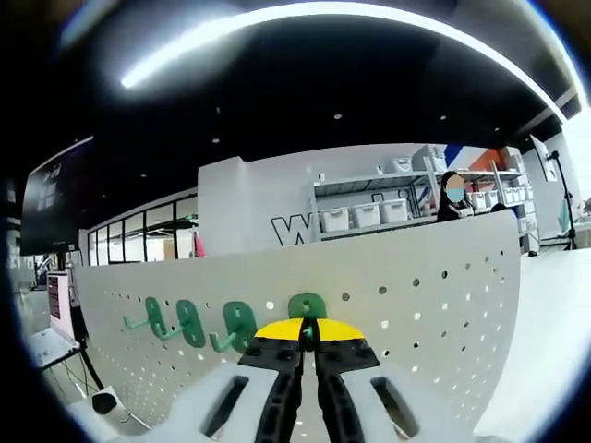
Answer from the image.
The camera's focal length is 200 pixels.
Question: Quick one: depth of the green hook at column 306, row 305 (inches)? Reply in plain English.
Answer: The distance between the lens and the green hook at column 306, row 305 is 4.9 inches.

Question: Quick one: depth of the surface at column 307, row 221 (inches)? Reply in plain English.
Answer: The distance between the lens and the surface at column 307, row 221 is 105.7 inches.

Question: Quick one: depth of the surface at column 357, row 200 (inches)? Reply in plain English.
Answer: The distance between the lens and the surface at column 357, row 200 is 104.1 inches.

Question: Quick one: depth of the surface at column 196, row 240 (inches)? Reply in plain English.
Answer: The distance between the lens and the surface at column 196, row 240 is 94.4 inches.

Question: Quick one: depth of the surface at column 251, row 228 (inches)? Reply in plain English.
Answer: The distance between the lens and the surface at column 251, row 228 is 104.7 inches.

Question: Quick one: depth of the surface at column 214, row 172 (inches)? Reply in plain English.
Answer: The distance between the lens and the surface at column 214, row 172 is 105.7 inches.

